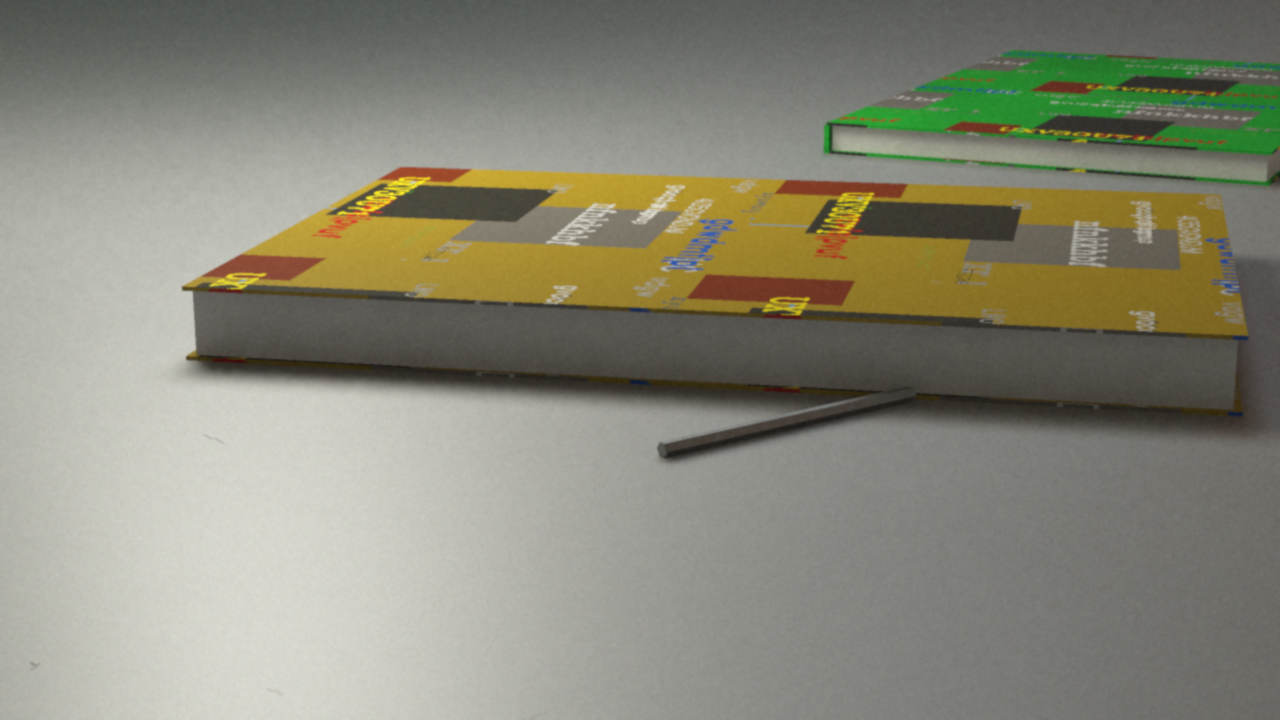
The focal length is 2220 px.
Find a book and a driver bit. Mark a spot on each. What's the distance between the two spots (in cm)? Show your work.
Book: pixel (750, 288), depth ~ 51.5 cm
Driver bit: pixel (784, 422), depth ~ 46.5 cm
Offset across the image ~ 3.0 cm
Depth offset = 51.5 - 46.5 = 5.0 cm
Total distance = sqrt(offset across the image**2 + depth offset**2) = sqrt(3.0**2 + 5.0**2) = 5.8 cm
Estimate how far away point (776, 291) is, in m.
0.51
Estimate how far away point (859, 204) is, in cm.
61.3
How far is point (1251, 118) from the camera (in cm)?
80.2
